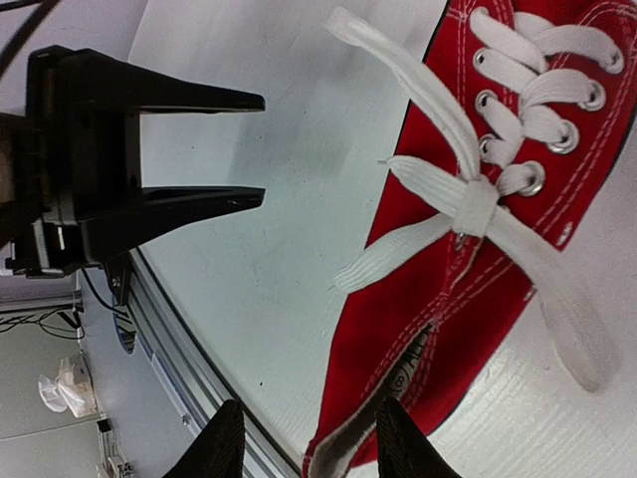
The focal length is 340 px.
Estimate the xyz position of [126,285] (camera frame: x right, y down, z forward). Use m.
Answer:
(-0.228, 0.056, 0.382)

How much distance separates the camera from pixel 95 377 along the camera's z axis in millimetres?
620

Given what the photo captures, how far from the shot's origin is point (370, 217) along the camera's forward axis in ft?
0.565

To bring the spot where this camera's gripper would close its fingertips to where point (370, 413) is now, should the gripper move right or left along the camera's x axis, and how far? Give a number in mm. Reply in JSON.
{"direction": "right", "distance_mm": 19}

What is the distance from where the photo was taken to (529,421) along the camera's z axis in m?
0.118

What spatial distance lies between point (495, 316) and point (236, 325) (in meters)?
0.206

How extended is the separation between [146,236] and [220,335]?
163 millimetres

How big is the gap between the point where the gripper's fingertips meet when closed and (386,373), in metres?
0.035

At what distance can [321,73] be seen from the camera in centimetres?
18.9

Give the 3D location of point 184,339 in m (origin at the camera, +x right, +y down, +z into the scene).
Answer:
(-0.118, 0.093, 0.297)

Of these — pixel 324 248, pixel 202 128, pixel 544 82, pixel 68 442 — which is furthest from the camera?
pixel 68 442

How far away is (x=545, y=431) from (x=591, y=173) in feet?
0.379

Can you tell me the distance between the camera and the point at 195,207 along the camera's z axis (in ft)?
0.445

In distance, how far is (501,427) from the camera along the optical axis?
12.7 cm

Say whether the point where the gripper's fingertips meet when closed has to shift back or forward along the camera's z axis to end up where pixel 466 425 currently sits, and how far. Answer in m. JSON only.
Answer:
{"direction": "forward", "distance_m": 0.045}

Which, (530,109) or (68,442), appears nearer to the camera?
(530,109)

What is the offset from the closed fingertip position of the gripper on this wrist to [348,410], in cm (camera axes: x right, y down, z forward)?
(1.2, 1.3, 2.4)

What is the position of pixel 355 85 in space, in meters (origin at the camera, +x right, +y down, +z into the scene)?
(0.025, -0.085, 0.174)

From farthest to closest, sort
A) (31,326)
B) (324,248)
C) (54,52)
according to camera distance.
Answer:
(31,326)
(324,248)
(54,52)

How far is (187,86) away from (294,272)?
0.416 feet

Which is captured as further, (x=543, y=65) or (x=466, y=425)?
(x=466, y=425)

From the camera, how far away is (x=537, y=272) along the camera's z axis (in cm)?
7.6

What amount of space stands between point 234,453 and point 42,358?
835 mm

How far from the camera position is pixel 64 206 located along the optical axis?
112mm

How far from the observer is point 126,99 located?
0.111 metres

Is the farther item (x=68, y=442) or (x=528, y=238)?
(x=68, y=442)

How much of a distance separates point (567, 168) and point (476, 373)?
0.065 meters
